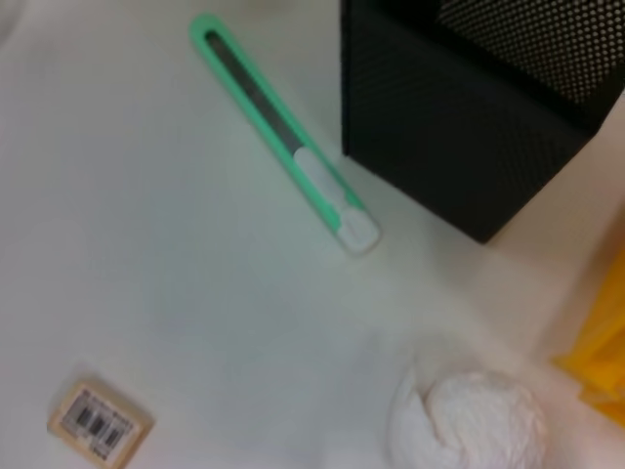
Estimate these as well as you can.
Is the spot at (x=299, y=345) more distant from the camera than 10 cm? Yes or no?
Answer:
Yes.
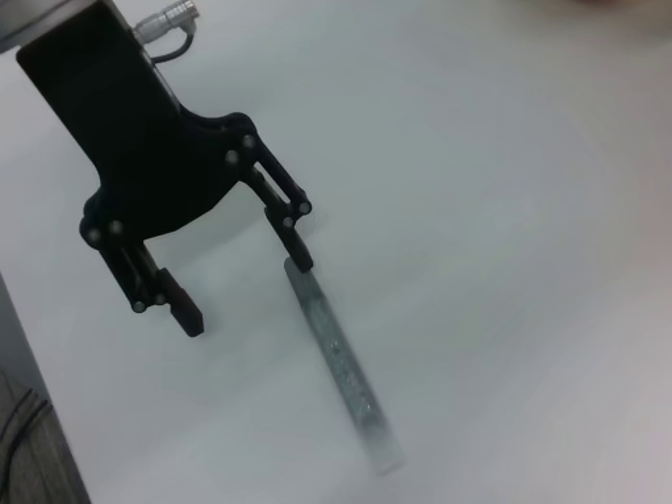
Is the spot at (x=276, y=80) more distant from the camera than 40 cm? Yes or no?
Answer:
Yes.
